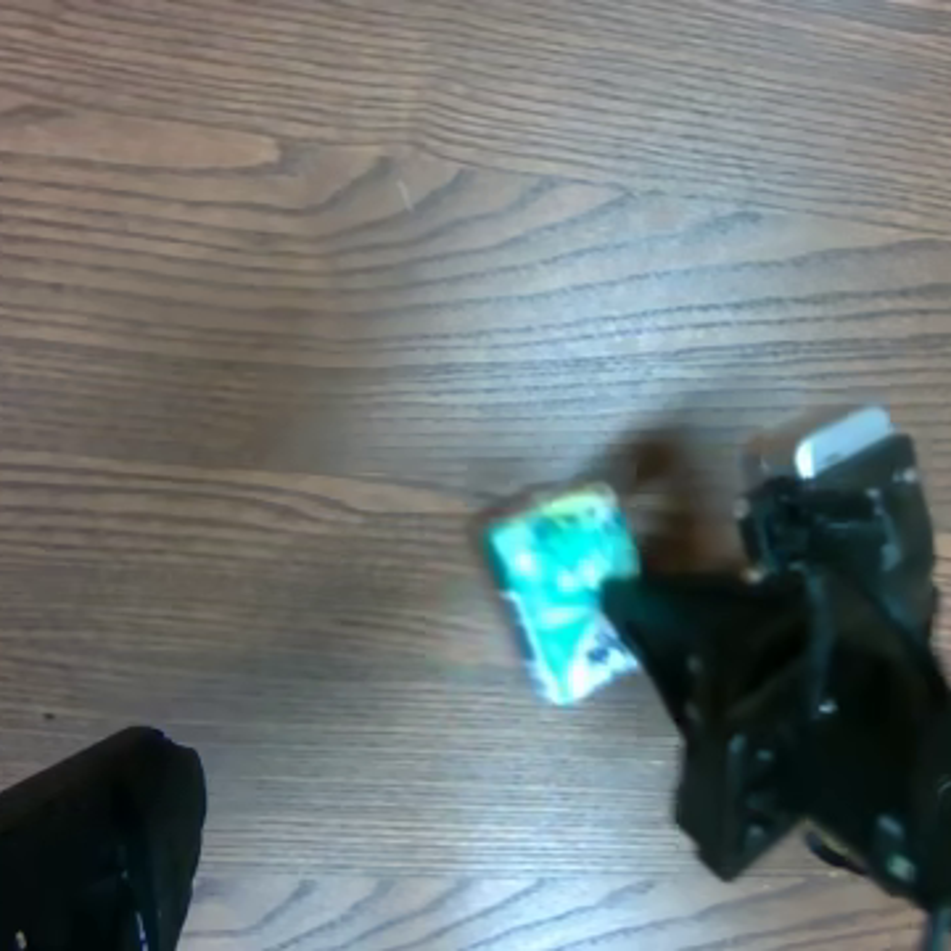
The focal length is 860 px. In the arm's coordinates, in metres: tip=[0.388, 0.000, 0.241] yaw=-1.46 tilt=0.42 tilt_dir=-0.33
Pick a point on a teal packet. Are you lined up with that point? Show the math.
Teal packet: pixel (556, 542)
Where the gripper would land: (478, 518)
Error right in the picture ≈ 0.027 m
Error up in the picture ≈ -0.005 m
Picture right, in the arm's axes = (cos(yaw), sin(yaw)) = (cos(-1.46), sin(-1.46)) = (0.111, -0.994)
Picture up, in the arm's axes = (-sin(yaw), cos(yaw)) = (0.994, 0.111)
Move = error right * picture right + error up * picture up = 0.027 * (0.111, -0.994) + (-0.005) * (0.994, 0.111) = (-0.002, -0.027) m
Target = tip + move = (0.388, 0.000) + (-0.002, -0.027) = (0.386, -0.027) m
Length of the move = sqrt((-0.002)^2 + (-0.027)^2) = 0.027 m
Lined up (within 0.02 m)? 0.027 >= 0.02, so no
